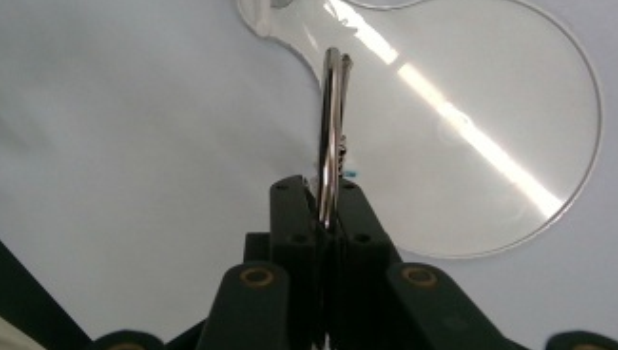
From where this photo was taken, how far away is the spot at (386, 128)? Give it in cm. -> It's about 27.5 centimetres away.
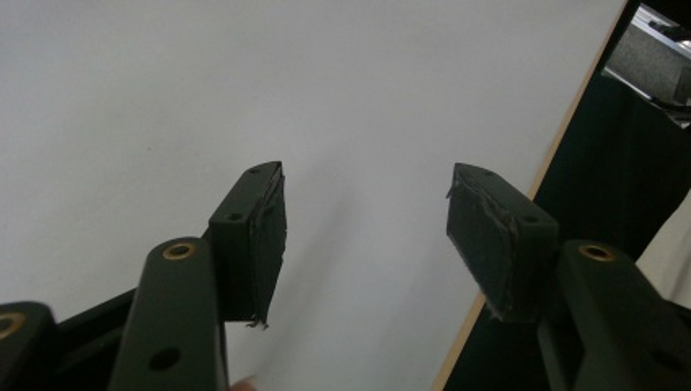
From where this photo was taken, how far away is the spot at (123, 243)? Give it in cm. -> It's about 14.5 centimetres away.
